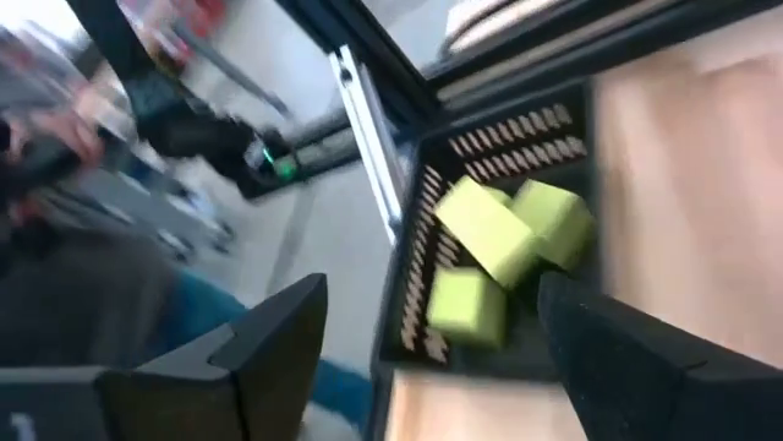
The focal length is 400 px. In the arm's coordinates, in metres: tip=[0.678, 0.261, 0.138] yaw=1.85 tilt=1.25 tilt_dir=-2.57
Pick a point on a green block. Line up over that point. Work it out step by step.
Green block: pixel (466, 311)
Where the gripper would land: (589, 406)
Offset right in the picture ≈ -0.032 m
Offset up in the picture ≈ 0.041 m
Picture right, in the arm's axes = (cos(yaw), sin(yaw)) = (cos(1.85), sin(1.85)) = (-0.276, 0.961)
Picture up, in the arm's axes = (-sin(yaw), cos(yaw)) = (-0.961, -0.276)
Move = offset right × picture right + offset up × picture up = -0.032 × (-0.276, 0.961) + 0.041 × (-0.961, -0.276) = (-0.031, -0.042) m
New position = tip + move = (0.678, 0.261) + (-0.031, -0.042) = (0.647, 0.219) m
Distance to move = √((-0.031)² + (-0.042)²) = 0.052 m
Already lined up (within 0.02 m)? 0.052 ≥ 0.02, so no
